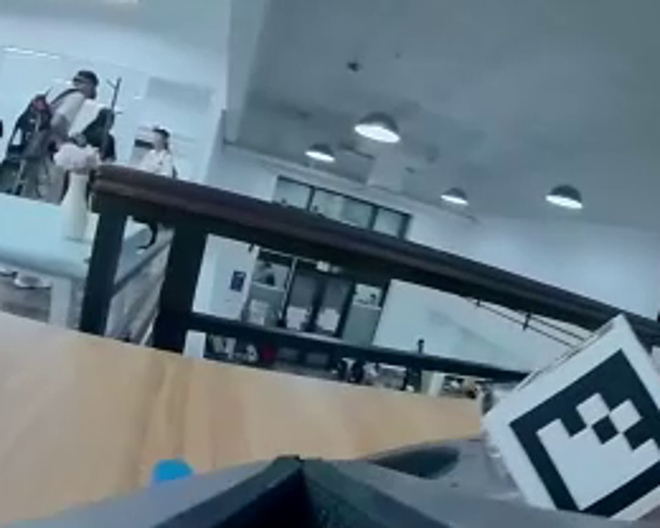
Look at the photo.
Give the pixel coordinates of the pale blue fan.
I can't answer that: there isn't a pale blue fan in the photo.
Is the point at (x=303, y=252) less than 200 centimeters out from the lens? True or false?
true
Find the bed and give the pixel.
No bed in view, so I can't say.
